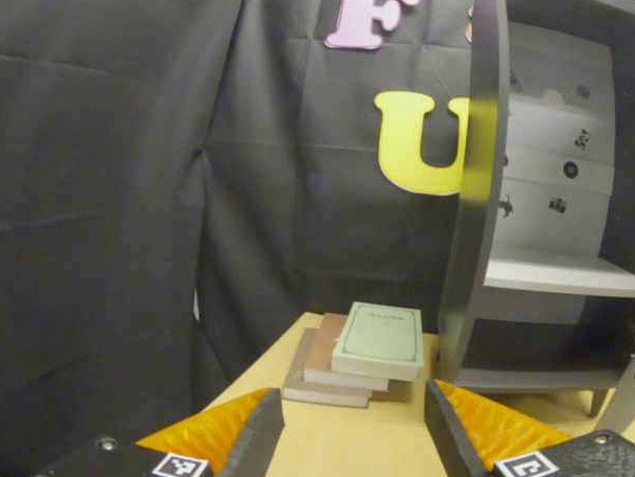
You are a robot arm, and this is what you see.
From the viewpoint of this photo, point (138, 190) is 85.7 cm away.
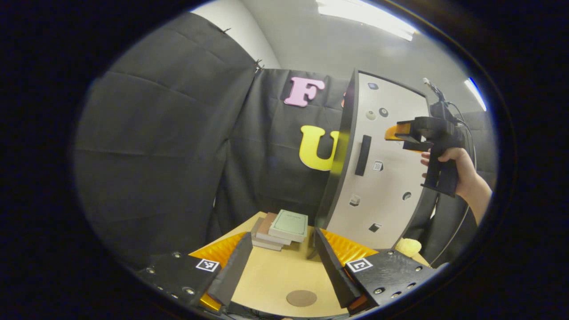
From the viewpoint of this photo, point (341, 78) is 110.4 cm away.
